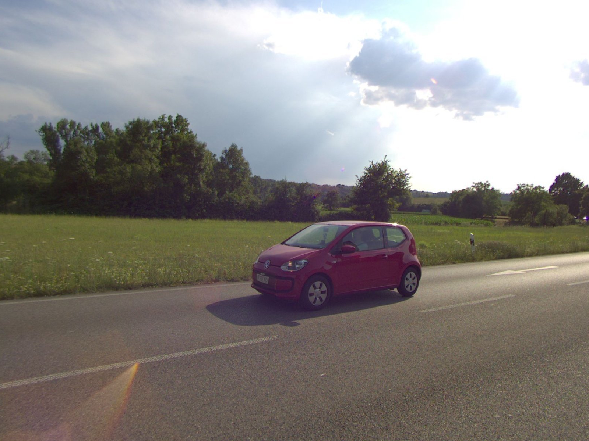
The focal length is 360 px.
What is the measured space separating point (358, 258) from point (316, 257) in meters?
0.78

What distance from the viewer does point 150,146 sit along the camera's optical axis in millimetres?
45252

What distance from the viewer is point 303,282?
662cm

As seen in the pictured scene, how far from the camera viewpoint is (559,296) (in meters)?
7.49

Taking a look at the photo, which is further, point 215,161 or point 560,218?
point 560,218

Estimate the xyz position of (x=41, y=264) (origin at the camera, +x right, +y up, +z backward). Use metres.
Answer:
(-5.51, -0.92, -7.71)

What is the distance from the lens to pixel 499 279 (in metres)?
9.47

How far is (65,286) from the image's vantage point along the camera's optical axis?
689 centimetres

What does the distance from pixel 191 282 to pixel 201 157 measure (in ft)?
129

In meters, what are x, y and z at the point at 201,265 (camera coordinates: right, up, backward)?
(-2.35, -1.09, -9.08)

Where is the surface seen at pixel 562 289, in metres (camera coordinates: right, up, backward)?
(5.95, -1.47, -8.22)

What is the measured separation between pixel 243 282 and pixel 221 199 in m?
36.6

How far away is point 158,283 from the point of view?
773 centimetres

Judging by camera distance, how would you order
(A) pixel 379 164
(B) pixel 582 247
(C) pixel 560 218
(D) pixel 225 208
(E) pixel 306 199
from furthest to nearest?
(C) pixel 560 218 → (A) pixel 379 164 → (E) pixel 306 199 → (D) pixel 225 208 → (B) pixel 582 247

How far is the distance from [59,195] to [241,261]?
35797mm

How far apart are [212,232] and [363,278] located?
12683 millimetres

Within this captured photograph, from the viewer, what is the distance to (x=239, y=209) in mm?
44556

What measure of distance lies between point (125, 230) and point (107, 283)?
943 centimetres

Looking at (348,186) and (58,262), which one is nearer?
(58,262)

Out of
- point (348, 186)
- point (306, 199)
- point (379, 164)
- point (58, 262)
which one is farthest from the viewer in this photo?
point (348, 186)

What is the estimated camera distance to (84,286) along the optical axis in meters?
7.03

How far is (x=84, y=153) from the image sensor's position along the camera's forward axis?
38086 millimetres
